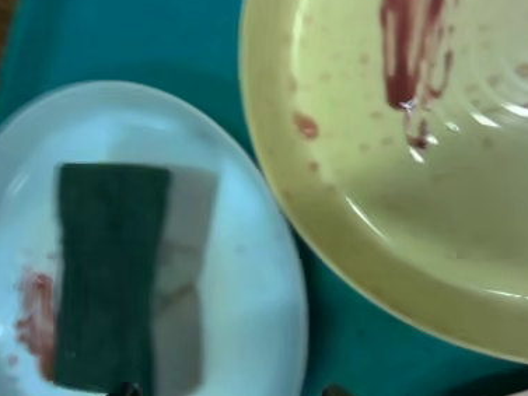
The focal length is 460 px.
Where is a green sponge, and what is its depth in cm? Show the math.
Pixel: (112, 195)
Edge pixels: (98, 391), (115, 164)
Size in the image = √((115 − 98)² + (391 − 164)²) = 228 px
Physical size ≈ 8.8 cm
Depth = focal length × physical size / size in the image = 460 × 8.8 / 228 = 17.8 cm
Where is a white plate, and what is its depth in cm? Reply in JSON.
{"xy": [97, 122], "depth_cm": 20.4}
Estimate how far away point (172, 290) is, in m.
0.178
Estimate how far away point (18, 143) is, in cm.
21.4
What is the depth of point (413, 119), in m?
0.150
